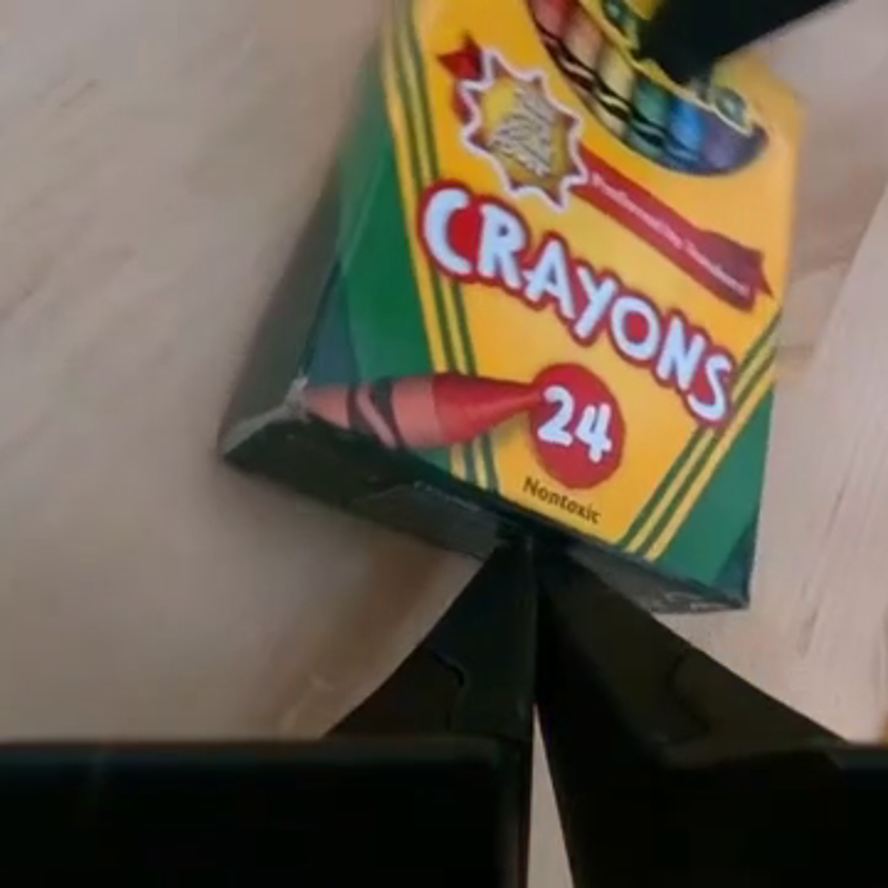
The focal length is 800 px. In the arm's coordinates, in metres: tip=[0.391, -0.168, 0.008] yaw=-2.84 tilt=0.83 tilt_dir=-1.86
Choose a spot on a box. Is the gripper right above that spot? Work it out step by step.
Box: pixel (534, 408)
Where the gripper would land: (484, 601)
Offset right in the image ≈ -0.011 m (measured in the arm's xy plane; from this camera angle, the point appears right of the landing spot)
Offset up in the image ≈ 0.020 m
Image right, in the arm's axes = (cos(yaw), sin(yaw)) = (cos(-2.84), sin(-2.84)) = (-0.955, -0.297)
Image up, in the arm's axes = (-sin(yaw), cos(yaw)) = (0.297, -0.955)
Move = offset right × image right + offset up × image up = -0.011 × (-0.955, -0.297) + 0.020 × (0.297, -0.955) = (0.016, -0.016) m
Target = tip + move = (0.391, -0.168) + (0.016, -0.016) = (0.407, -0.184) m
Length of the move = √(0.016² + (-0.016)²) = 0.023 m
Lined up (within 0.02 m)? 0.023 ≥ 0.02, so no
